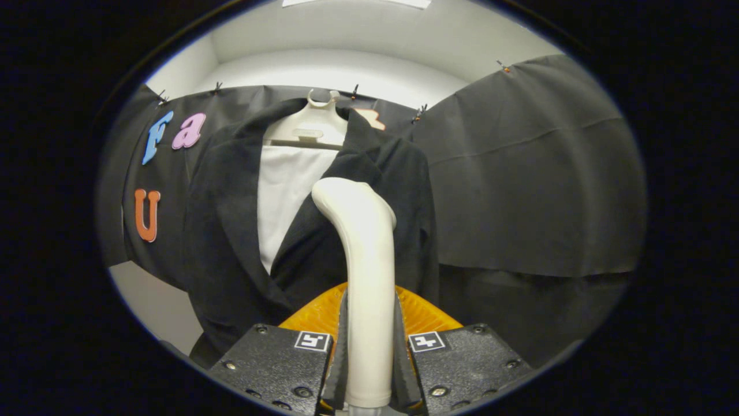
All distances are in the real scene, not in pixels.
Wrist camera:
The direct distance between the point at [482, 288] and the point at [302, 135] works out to 540 mm.
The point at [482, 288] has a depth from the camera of 389 mm.
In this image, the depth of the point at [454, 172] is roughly 546 mm.
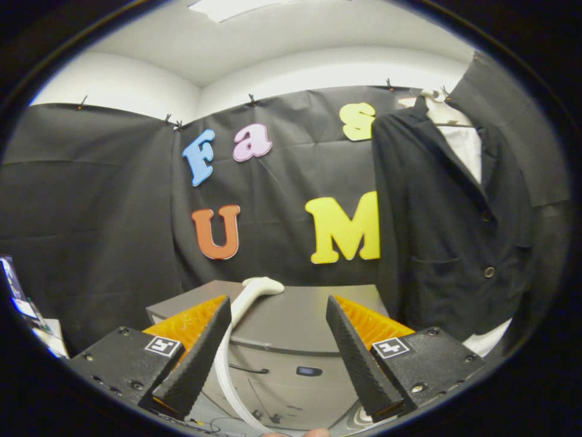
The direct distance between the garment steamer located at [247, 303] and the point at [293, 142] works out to 763 mm.
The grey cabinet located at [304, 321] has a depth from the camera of 315 mm.
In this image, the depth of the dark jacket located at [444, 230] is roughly 261 mm.
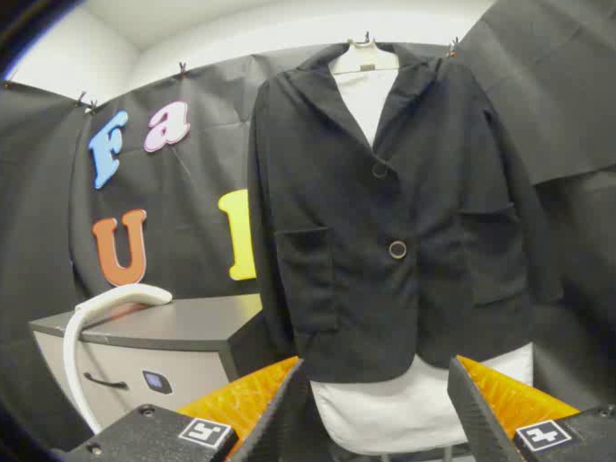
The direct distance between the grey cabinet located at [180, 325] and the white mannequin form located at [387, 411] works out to 308 mm.
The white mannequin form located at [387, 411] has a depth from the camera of 299 mm.
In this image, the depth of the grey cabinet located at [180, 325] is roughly 357 mm.
